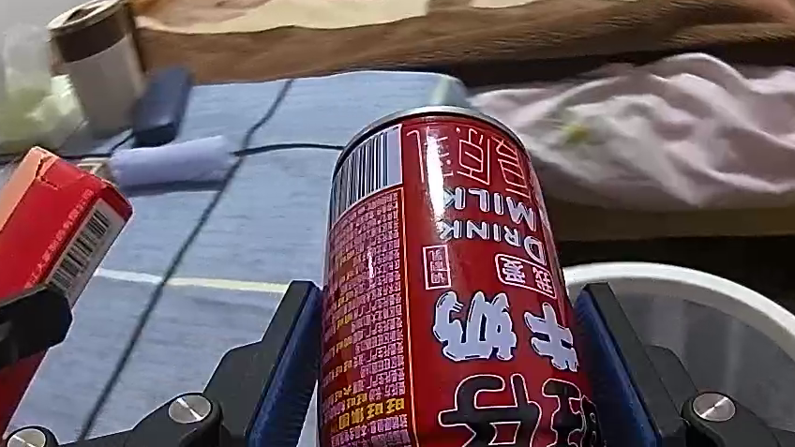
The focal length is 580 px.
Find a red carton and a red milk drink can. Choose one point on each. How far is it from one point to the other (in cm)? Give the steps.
Red carton: pixel (52, 224), depth ≈ 14.7 cm
Red milk drink can: pixel (454, 393), depth ≈ 8.4 cm
Gap across the image ≈ 12.1 cm
Depth gap = 14.7 - 8.4 = 6.3 cm
Straight-line distance = √(gap across the image² + depth gap²) = √(12.1² + 6.3²) = 13.6 cm
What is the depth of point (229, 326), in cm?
31.6
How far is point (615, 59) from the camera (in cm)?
64.1
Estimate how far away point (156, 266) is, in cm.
36.7
